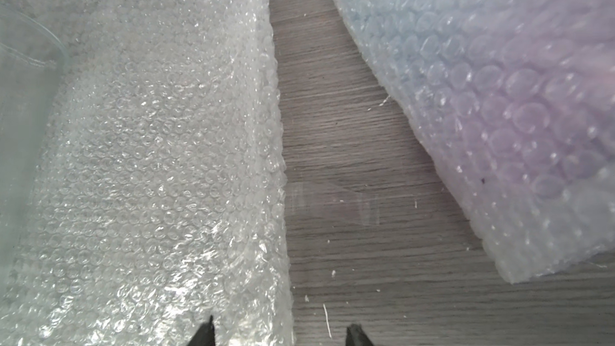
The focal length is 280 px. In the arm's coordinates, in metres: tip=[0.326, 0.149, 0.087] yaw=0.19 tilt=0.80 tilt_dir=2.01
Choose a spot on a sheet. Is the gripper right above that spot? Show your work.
Sheet: at (158, 163)
Spot straight below the gripper: (318, 309)
Error right in the picture: about -0.113 m
Error up in the picture: about 0.090 m
Picture right, in the arm's axes = (cos(yaw), sin(yaw)) = (cos(0.19), sin(0.19)) = (0.982, 0.189)
Picture up, in the arm's axes = (-sin(yaw), cos(yaw)) = (-0.189, 0.982)
Move = error right * picture right + error up * picture up = -0.113 * (0.982, 0.189) + 0.090 * (-0.189, 0.982) = (-0.128, 0.067) m
New position = tip + move = (0.326, 0.149) + (-0.128, 0.067) = (0.198, 0.216) m
Length of the move = sqrt((-0.128)^2 + 0.067^2) = 0.144 m
Lined up (within 0.02 m)? 0.144 >= 0.02, so no
